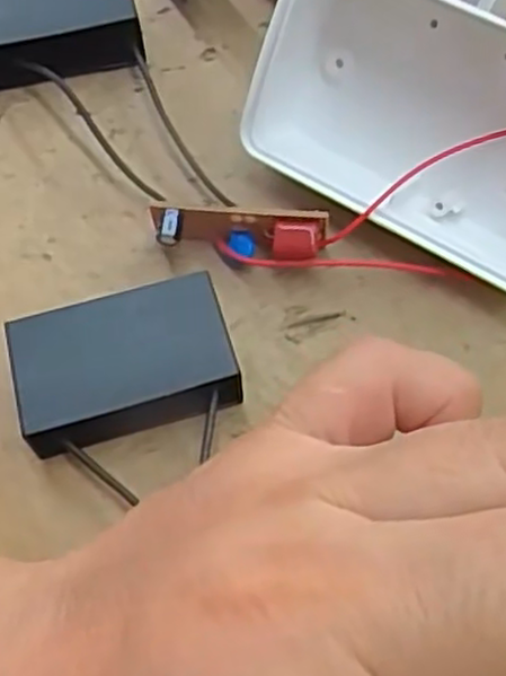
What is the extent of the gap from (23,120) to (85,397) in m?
0.101

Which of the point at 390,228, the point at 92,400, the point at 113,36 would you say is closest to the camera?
the point at 92,400

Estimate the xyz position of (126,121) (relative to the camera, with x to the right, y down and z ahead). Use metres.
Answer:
(-0.037, -0.064, 0.238)

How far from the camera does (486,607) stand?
0.096m

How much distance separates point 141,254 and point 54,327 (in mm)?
39

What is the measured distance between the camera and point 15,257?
0.720 ft

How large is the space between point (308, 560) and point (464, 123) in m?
0.136

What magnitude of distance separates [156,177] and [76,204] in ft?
0.076

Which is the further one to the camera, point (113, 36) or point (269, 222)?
point (113, 36)

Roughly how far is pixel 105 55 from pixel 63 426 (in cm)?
11.9

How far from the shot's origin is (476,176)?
21.2 centimetres

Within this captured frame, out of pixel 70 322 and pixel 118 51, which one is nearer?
pixel 70 322

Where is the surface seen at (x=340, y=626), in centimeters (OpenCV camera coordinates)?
(1.0, 3.4, 9.9)

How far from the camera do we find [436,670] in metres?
0.099

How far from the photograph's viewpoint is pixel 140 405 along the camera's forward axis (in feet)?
0.598

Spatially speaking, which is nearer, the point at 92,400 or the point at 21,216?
the point at 92,400

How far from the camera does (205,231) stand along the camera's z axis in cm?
21.2

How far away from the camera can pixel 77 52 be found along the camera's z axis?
23.8 cm

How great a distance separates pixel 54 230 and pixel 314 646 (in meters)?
0.153

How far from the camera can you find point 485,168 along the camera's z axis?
21.1 centimetres

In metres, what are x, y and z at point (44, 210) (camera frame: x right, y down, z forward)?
(-0.057, -0.035, 0.226)

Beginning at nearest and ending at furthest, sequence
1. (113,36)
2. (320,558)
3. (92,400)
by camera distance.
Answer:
(320,558), (92,400), (113,36)

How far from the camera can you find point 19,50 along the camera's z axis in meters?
0.232
